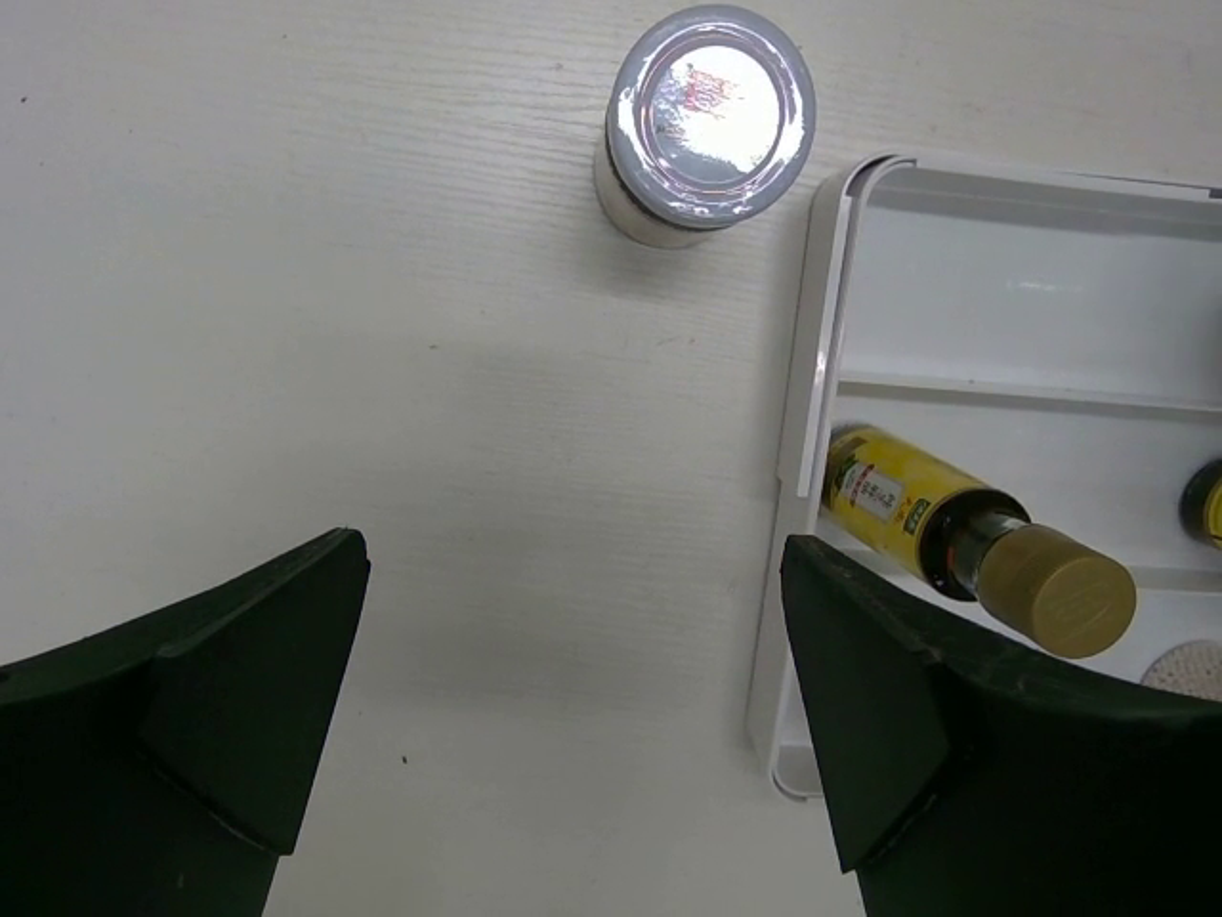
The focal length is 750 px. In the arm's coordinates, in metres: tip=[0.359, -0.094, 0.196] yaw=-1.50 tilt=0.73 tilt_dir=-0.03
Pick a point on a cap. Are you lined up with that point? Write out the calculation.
Cap: at (711, 113)
Spot straight below the gripper: (550, 437)
Error right in the image ≈ 0.045 m
Error up in the image ≈ 0.107 m
Image right, in the arm's axes = (cos(yaw), sin(yaw)) = (cos(-1.50), sin(-1.50)) = (0.071, -0.997)
Image up, in the arm's axes = (-sin(yaw), cos(yaw)) = (0.997, 0.071)
Move = error right · image right + error up · image up = 0.045 · (0.071, -0.997) + 0.107 · (0.997, 0.071) = (0.110, -0.037) m
New position = tip + move = (0.359, -0.094) + (0.110, -0.037) = (0.469, -0.131) m
Length of the move = √(0.110² + (-0.037)²) = 0.116 m
Lined up (within 0.02 m)? 0.116 ≥ 0.02, so no
